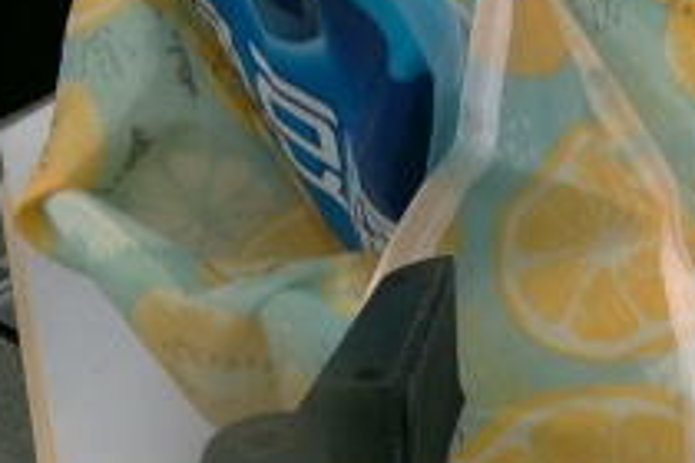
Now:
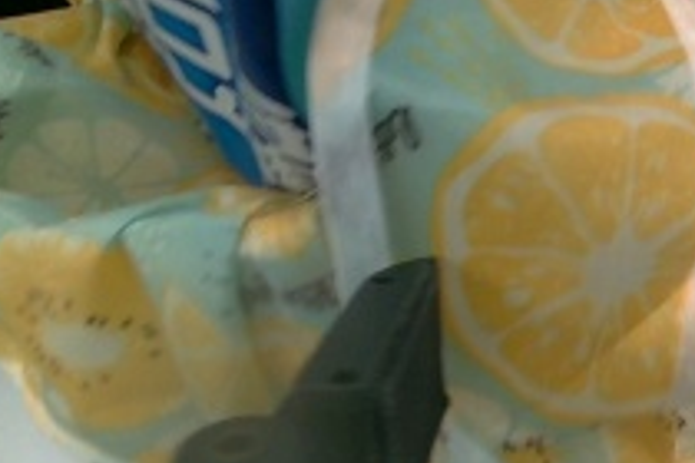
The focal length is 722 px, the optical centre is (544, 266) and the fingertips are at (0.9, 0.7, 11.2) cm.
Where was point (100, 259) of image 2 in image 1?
[241, 330]
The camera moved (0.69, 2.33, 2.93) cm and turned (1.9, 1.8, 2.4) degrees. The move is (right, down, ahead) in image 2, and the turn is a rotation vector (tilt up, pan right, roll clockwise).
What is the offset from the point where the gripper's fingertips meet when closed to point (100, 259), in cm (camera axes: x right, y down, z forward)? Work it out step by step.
Same point in image 1: (241, 330)
Lens distortion: small
Corrected for the turn = (241, 330) rotated by (-1.9, -1.8, -2.4) degrees = (216, 369)
Parallax in x = 216 - 100 = 116 px
Pixels from centre = 216 - 544 = -328 px
Depth = (focal length × move right - pixels from centre × move ahead) / parallax = (722 × 0.69 - (-328) × 2.93) / 116 = (498.18 - (-961.04)) / 116 = 1459.22 / 116 = 12.6 cm
Right of the camera = (x - centre x) × depth / focal length = (100 - 544) × 12.6 / 722 = -7.7 cm
Down from the camera = (y - centre y) × depth / focal length = (259 - 266) × 12.6 / 722 = -0.1 cm
From the fingertips = (right, down, depth) - fingertips = (-7.7, -0.1, 12.6) - (0.9, 0.7, 11.2) = (-8.6, -0.8, 1.4) cm
Is that point where the fingertips would close? no
